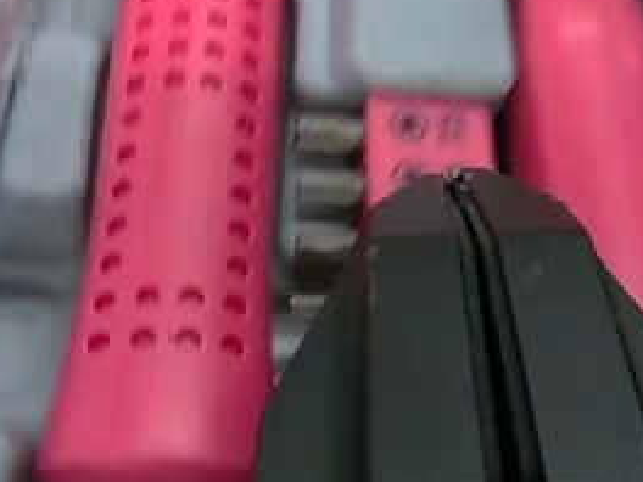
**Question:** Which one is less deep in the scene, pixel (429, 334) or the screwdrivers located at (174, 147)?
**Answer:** pixel (429, 334)

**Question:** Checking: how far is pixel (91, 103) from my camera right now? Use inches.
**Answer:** 4.7

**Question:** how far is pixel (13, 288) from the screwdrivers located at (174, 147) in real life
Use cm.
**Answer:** 2.4

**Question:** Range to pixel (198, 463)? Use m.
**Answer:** 0.094

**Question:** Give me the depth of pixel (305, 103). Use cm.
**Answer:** 12.2

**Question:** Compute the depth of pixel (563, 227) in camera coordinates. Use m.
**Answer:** 0.074

